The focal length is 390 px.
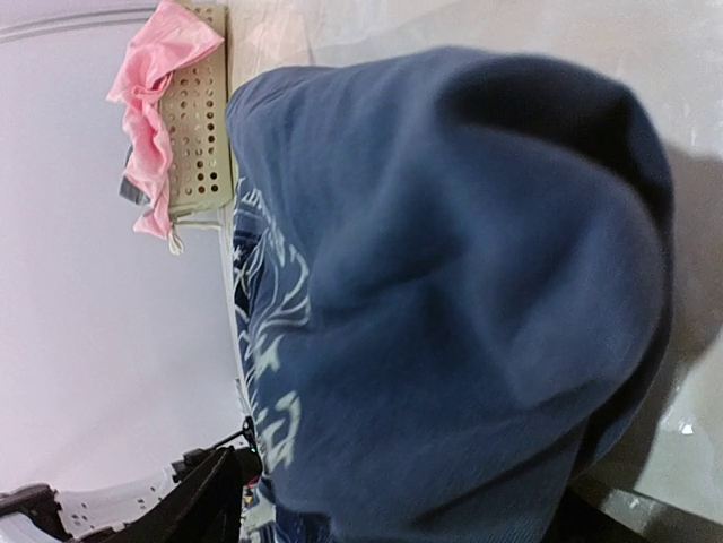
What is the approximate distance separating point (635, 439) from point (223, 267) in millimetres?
646

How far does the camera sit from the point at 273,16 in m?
0.23

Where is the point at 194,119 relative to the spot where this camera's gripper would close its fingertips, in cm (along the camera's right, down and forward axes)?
(-19.7, -22.8, 30.3)

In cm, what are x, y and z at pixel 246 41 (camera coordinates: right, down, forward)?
(-11.0, -21.4, 30.8)

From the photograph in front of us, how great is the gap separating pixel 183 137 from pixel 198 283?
0.34 m

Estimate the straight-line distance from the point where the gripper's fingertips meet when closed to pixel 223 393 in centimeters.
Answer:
71.4

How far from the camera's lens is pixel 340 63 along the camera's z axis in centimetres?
15.1

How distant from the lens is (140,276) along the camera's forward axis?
612mm

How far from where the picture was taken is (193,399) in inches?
27.12

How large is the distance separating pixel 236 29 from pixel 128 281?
0.47 meters

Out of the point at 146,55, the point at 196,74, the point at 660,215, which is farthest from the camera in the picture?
the point at 196,74

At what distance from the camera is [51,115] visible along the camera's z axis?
1.591 feet

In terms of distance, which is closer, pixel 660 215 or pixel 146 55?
pixel 660 215

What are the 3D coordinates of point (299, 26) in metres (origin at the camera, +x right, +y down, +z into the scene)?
(-0.036, -0.138, 0.187)

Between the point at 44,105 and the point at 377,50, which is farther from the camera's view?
the point at 44,105

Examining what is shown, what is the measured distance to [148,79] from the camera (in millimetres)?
349

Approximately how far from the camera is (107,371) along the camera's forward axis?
1.961 feet

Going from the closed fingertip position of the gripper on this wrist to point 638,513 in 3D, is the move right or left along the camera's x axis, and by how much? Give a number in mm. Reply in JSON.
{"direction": "right", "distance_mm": 59}

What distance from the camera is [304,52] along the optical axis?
0.608 ft

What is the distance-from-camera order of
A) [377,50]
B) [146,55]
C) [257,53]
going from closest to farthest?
[377,50] < [257,53] < [146,55]

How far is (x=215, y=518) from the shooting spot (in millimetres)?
76

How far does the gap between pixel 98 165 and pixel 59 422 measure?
49.8 centimetres

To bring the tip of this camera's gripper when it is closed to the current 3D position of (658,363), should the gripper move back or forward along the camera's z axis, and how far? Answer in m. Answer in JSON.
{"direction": "back", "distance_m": 0.037}

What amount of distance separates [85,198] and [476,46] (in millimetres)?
691

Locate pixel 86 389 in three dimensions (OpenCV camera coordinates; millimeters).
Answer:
(-526, 227, 577)

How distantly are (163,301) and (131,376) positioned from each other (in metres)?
0.16

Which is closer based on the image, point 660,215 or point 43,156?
point 660,215
